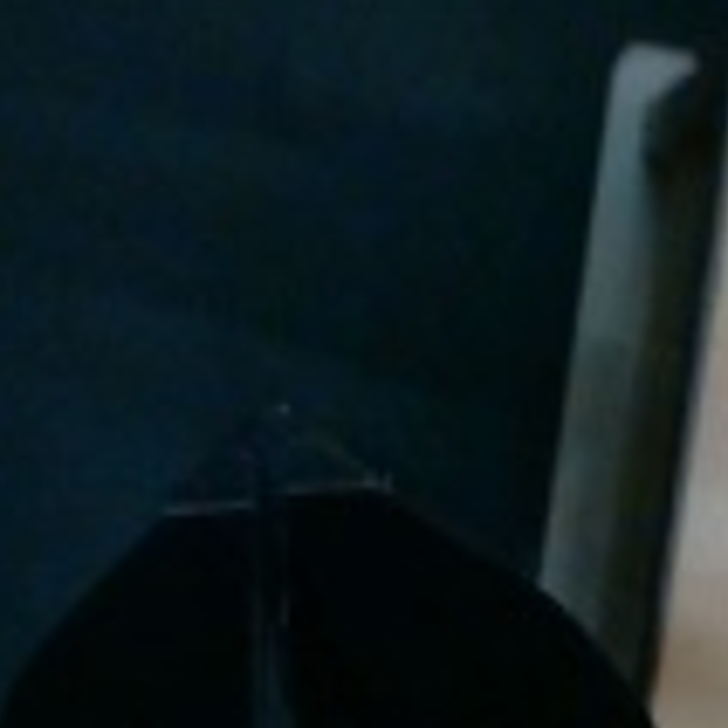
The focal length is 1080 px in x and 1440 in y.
[request] is point (x=436, y=24) closer than 20 cm to the camera
[reply] no
[request] the depth at point (x=223, y=257), in cm? Digits only.
[reply] 25.1
[request] Point (x=223, y=257) and point (x=230, y=291): distance, in cm? Digits only.
[reply] 0.6
[request] Could you tell me how far apart point (x=449, y=573) and point (x=24, y=477) really are, in cm? Digits only.
[reply] 18.1
[request] Estimate the distance between the camera and point (x=230, y=291). Give it in cm. Digits only.
[reply] 25.1
[request] For my depth test, please say which of point (x=24, y=477) and point (x=449, y=573) is the farther object.
[reply] point (x=24, y=477)
